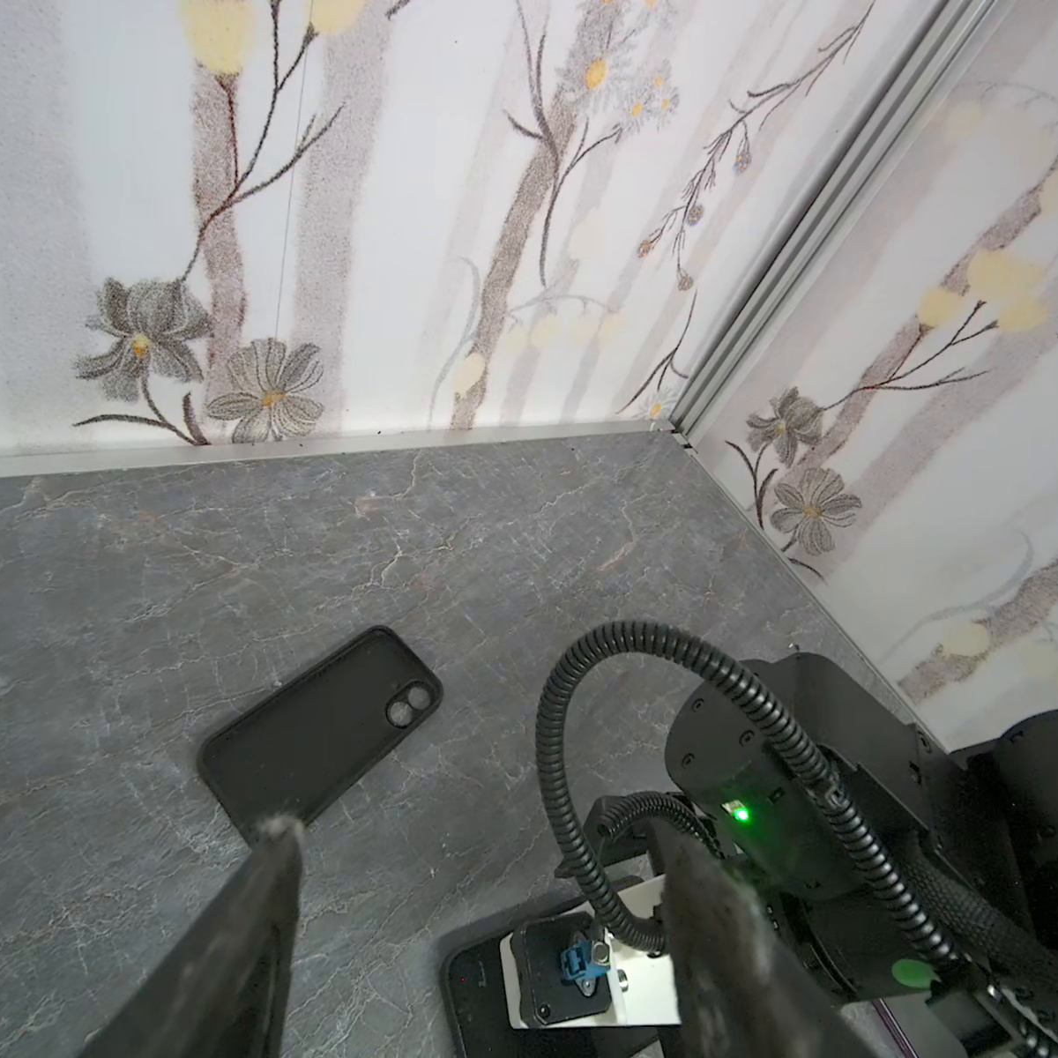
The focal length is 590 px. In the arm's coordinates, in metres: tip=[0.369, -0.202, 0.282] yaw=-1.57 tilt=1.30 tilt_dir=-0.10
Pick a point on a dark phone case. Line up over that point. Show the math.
Dark phone case: at (290, 755)
Spot straight below the gripper: below the picture
Offset right in the picture ≈ -0.021 m
Offset up in the picture ≈ 0.139 m
Picture right, in the arm's axes = (cos(yaw), sin(yaw)) = (cos(-1.57), sin(-1.57)) = (0.001, -1.000)
Picture up, in the arm's axes = (-sin(yaw), cos(yaw)) = (1.000, 0.001)
Move = offset right × picture right + offset up × picture up = -0.021 × (0.001, -1.000) + 0.139 × (1.000, 0.001) = (0.139, 0.021) m
New position = tip + move = (0.369, -0.202) + (0.139, 0.021) = (0.508, -0.181) m
Distance to move = √(0.139² + 0.021²) = 0.141 m
Lined up before the move (within 0.02 m)? 0.141 ≥ 0.02, so no
